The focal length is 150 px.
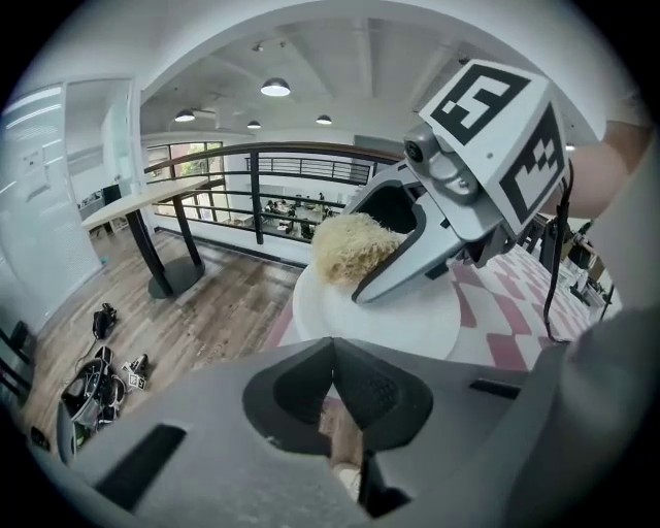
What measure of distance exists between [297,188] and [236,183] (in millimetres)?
2793

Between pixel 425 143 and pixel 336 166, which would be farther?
pixel 336 166

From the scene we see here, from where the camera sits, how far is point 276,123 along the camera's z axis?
17.185 feet

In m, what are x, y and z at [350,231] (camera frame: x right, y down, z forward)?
(0.017, -0.025, 0.126)

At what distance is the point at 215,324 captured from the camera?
33.05 inches

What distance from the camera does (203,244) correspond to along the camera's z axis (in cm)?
151.3

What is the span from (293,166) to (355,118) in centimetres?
336.1

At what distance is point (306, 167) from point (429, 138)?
7617 mm

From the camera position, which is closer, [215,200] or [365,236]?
[365,236]

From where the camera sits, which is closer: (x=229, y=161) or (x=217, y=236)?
(x=217, y=236)

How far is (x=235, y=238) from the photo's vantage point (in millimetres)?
1511

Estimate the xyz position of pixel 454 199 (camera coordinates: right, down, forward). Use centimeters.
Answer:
(8.0, -4.0, 8.0)

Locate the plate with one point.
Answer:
(402,316)

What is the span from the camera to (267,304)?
1.046 meters

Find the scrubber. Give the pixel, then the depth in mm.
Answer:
(347, 246), 118 mm

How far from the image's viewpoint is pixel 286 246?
148.3 centimetres

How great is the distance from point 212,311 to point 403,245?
1.231 m

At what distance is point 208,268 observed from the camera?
1232 millimetres

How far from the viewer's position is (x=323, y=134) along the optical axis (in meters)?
5.517
